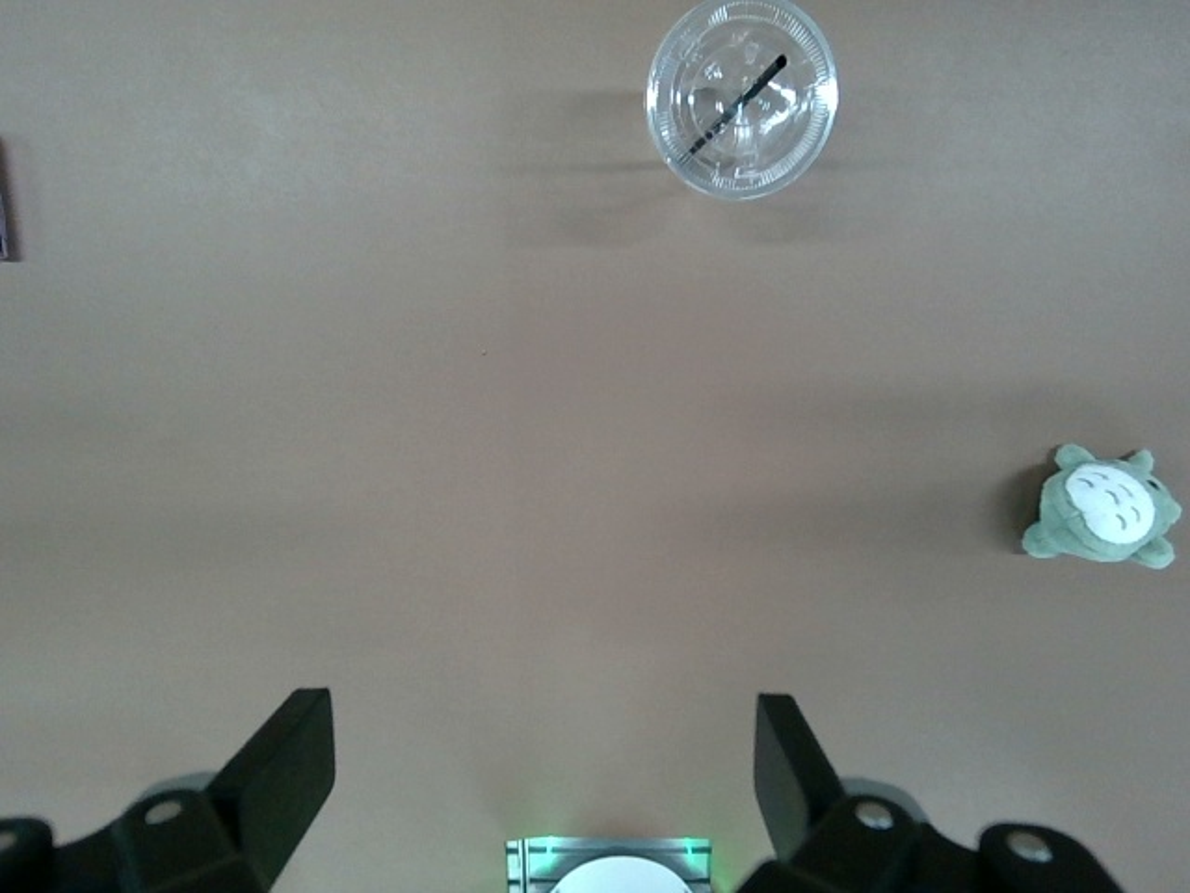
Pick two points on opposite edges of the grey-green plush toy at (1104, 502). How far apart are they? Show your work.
Actual size: about 7.5 cm
Edges: (1099, 561), (1108, 461)
Apparent size = sqrt((1108 - 1099)^2 + (561 - 461)^2) = 100 px
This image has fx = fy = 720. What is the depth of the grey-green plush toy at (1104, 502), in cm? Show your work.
Depth = focal length * actual size / apparent size = 720 * 7.5 / 100 = 54.0 cm
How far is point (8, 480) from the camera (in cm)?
57.2
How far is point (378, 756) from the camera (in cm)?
63.6
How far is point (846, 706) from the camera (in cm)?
62.0
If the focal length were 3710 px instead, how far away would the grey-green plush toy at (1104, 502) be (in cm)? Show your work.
Depth = focal length * actual size / apparent size = 3710 * 7.5 / 100 = 278.2 cm
